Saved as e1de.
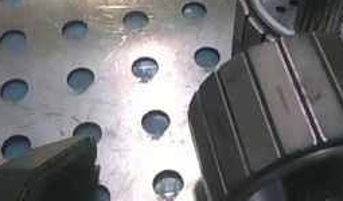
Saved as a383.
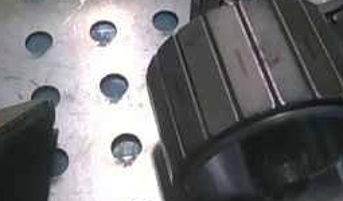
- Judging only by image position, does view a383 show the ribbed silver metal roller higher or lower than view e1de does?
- Higher
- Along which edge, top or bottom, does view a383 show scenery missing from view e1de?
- Bottom
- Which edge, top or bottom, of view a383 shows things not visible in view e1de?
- Bottom
